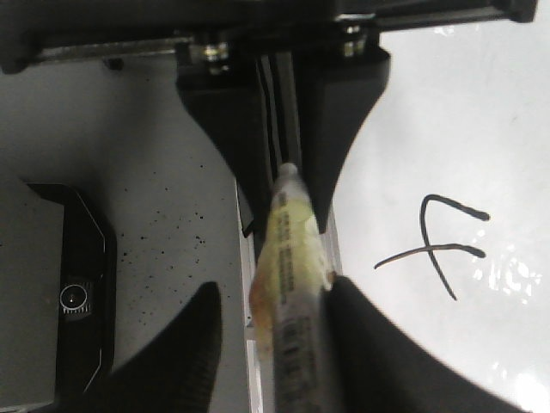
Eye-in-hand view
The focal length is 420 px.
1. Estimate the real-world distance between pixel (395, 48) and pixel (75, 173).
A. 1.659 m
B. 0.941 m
B
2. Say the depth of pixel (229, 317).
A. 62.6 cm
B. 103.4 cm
B
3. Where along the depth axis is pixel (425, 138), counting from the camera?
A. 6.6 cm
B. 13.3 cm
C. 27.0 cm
C
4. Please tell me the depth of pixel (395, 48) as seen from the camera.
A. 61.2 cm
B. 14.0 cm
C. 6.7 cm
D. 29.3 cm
D
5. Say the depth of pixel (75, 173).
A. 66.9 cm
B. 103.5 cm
B
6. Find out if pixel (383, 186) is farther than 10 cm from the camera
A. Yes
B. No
A
